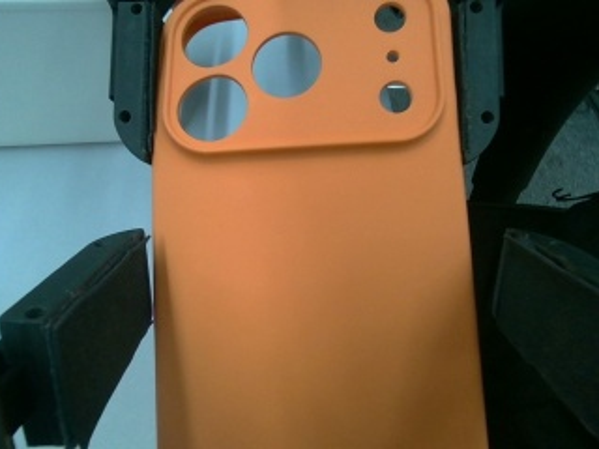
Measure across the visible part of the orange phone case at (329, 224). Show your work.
Physical span ≈ 7.0 cm
Edge pixels: (154, 224), (467, 224)
Span in pixels = 467 − 154 = 313 px
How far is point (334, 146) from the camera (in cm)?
8.8
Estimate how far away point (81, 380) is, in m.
0.069
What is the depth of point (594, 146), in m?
1.099
